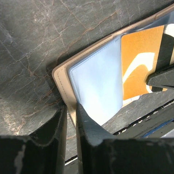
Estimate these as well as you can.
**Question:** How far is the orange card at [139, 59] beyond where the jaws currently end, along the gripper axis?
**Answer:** 0.036 m

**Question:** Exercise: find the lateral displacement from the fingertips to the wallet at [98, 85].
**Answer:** 0.026 m right

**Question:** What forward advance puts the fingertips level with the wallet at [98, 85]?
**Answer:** 0.014 m

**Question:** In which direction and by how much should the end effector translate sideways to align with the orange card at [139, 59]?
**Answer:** 0.066 m right

